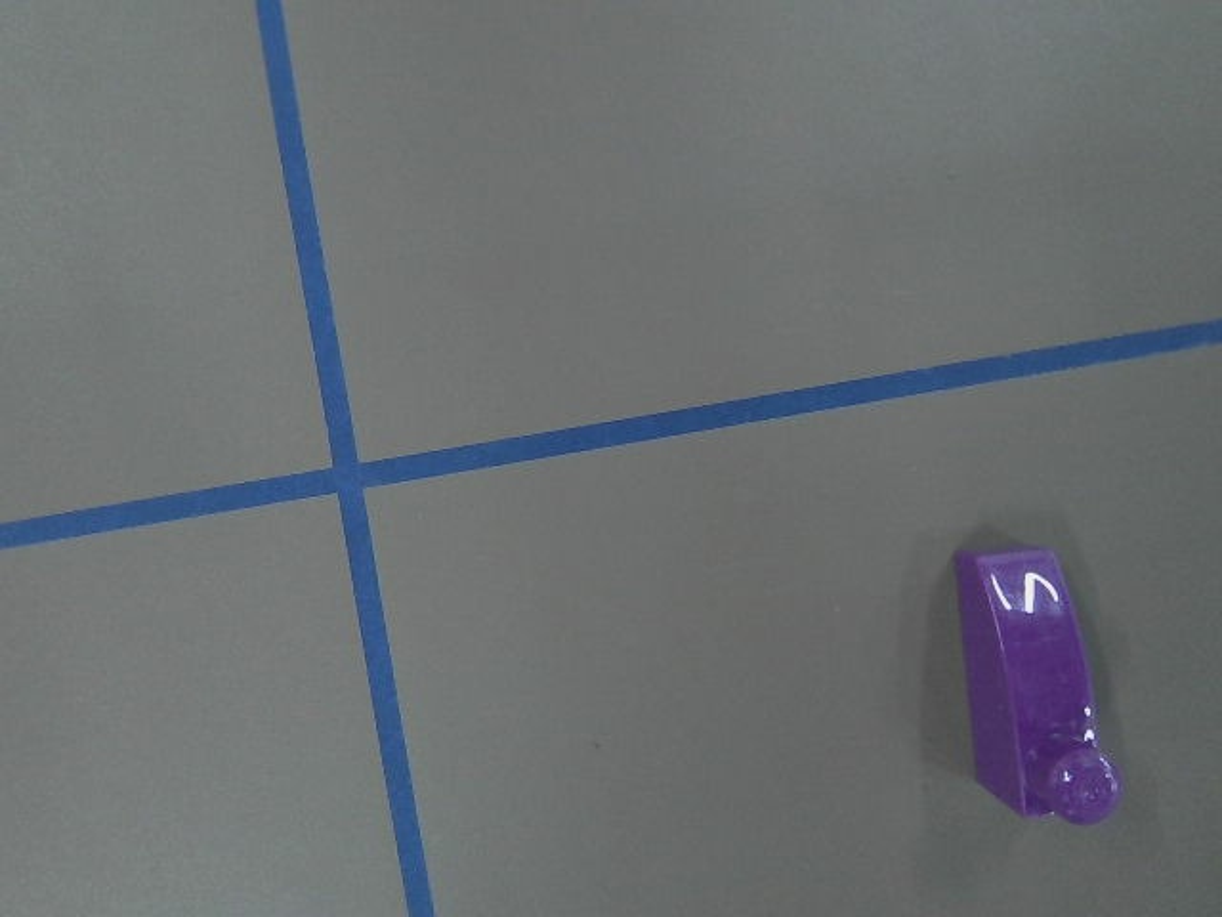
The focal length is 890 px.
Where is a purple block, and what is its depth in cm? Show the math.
Pixel: (1041, 763)
Endpoints: (1024, 548), (1051, 810)
Size in pixels = sqrt((1051 - 1024)**2 + (810 - 548)**2) = 263 px
Physical size ~ 9.3 cm
Depth = focal length * physical size / size in pixels = 890 * 9.3 / 263 = 31.5 cm
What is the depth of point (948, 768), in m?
0.35
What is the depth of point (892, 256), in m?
0.36
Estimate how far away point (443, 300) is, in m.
0.35
